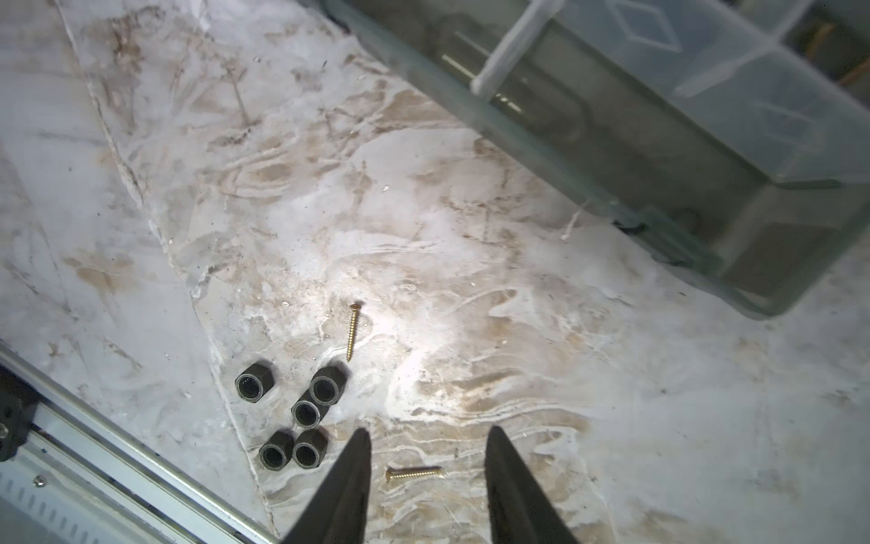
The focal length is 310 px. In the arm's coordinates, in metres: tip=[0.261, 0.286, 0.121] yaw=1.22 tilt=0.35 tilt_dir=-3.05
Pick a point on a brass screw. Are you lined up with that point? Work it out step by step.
Brass screw: at (355, 307)
Going straight down, the gripper lands at: (450, 329)
Offset right in the image: about -0.061 m
Offset up in the image: about 0.013 m
Image right, in the arm's axes = (cos(yaw), sin(yaw)) = (cos(1.22), sin(1.22)) = (0.344, 0.939)
Image up, in the arm's axes = (-sin(yaw), cos(yaw)) = (-0.939, 0.344)
Move = offset right * image right + offset up * image up = -0.061 * (0.344, 0.939) + 0.013 * (-0.939, 0.344) = (-0.033, -0.053) m
Target = tip + move = (0.261, 0.286) + (-0.033, -0.053) = (0.228, 0.233) m
Distance to move = sqrt((-0.033)^2 + (-0.053)^2) = 0.062 m
Lined up (within 0.02 m)? 0.062 >= 0.02, so no
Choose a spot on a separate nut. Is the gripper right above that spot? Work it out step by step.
Separate nut: at (255, 380)
Going straight down, the gripper lands at: (450, 329)
Offset right in the image: about -0.133 m
Offset up in the image: about -0.037 m
Image right, in the arm's axes = (cos(yaw), sin(yaw)) = (cos(1.22), sin(1.22)) = (0.344, 0.939)
Image up, in the arm's axes = (-sin(yaw), cos(yaw)) = (-0.939, 0.344)
Move = offset right * image right + offset up * image up = -0.133 * (0.344, 0.939) + (-0.037) * (-0.939, 0.344) = (-0.011, -0.138) m
Target = tip + move = (0.261, 0.286) + (-0.011, -0.138) = (0.250, 0.148) m
Distance to move = sqrt((-0.011)^2 + (-0.138)^2) = 0.138 m
Lined up (within 0.02 m)? 0.138 >= 0.02, so no
